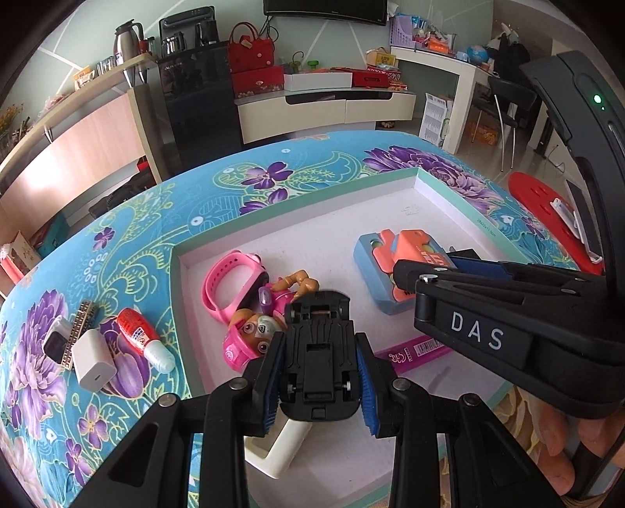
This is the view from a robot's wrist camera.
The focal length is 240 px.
The photo places the black toy car located at (x=318, y=352) at a depth of 10.5 centimeters.
Looking through the camera, the surface at (x=385, y=234) is about 19.8 centimeters away.
From where the picture was taken, the cream block located at (x=279, y=449) is about 9.7 centimeters away.
The surface at (x=244, y=334) has a depth from the camera of 13.1 centimeters.
Looking through the camera, the white tray located at (x=312, y=238) is about 22.3 centimeters away.
